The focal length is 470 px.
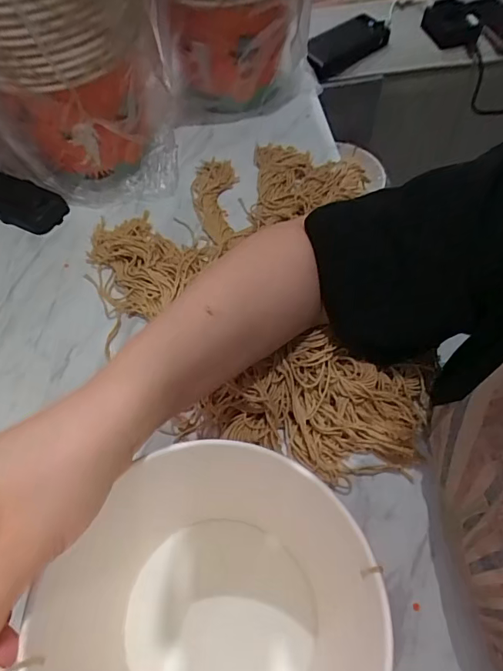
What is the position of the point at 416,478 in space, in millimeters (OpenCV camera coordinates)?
(131, 114, 372)

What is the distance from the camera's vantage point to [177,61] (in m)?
0.541

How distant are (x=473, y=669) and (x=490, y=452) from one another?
0.508 feet

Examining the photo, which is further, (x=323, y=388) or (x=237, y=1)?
(x=237, y=1)

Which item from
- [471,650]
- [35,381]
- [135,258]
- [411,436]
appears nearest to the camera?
[471,650]

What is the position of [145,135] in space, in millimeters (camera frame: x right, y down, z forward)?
(-113, -213, 501)

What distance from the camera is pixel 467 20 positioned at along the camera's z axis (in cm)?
76.8

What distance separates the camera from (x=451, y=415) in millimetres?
307

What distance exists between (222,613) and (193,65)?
0.548m

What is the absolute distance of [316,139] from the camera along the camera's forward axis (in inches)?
24.88

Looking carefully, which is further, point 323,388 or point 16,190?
point 16,190

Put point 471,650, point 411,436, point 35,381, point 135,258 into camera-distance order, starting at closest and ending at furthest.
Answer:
1. point 471,650
2. point 411,436
3. point 35,381
4. point 135,258

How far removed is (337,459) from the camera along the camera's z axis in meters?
0.379

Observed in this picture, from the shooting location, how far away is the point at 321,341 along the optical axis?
1.254 feet

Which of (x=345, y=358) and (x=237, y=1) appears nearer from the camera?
(x=345, y=358)

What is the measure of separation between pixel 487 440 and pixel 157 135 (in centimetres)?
43.6

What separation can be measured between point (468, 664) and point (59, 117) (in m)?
0.555

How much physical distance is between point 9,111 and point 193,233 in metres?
0.202

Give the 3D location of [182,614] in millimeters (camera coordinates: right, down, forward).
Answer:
(-47, 190, 317)

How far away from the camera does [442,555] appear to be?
1.131 feet

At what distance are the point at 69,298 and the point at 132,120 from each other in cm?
19.1

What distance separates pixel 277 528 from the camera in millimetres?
347

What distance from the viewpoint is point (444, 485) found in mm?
312
